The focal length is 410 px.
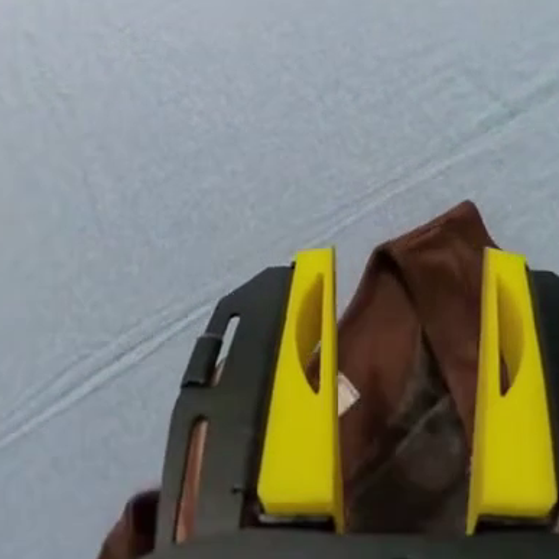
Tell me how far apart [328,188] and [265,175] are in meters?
0.043

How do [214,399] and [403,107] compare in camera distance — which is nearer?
[214,399]

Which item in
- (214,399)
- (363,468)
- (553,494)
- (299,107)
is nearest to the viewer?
(553,494)

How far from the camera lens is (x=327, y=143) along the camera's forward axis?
0.873 feet

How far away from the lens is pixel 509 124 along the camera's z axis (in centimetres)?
24.9

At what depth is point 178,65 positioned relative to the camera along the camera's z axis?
31.0 centimetres

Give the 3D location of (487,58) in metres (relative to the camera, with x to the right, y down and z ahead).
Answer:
(0.157, -0.180, 0.268)

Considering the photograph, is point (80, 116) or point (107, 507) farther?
point (80, 116)

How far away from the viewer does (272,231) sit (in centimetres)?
25.4

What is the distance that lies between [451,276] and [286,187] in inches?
4.66

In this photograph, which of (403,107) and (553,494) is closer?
(553,494)

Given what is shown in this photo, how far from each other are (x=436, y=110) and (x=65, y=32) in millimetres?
380

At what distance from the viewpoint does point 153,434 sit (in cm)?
23.5

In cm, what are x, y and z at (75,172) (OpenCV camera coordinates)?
(-16.0, -7.7, 29.6)

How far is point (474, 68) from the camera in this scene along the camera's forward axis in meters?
0.267

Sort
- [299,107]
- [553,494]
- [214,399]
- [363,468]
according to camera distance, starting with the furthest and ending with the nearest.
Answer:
[299,107] → [363,468] → [214,399] → [553,494]

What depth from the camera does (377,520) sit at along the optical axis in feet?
0.641

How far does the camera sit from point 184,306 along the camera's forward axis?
251 millimetres

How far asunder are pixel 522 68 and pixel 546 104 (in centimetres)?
4.0

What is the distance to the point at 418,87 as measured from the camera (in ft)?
0.880

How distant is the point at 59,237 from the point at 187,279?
0.110m

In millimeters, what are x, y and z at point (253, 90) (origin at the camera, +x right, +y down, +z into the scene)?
(-25, -139, 289)

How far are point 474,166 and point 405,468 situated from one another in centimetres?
19.6
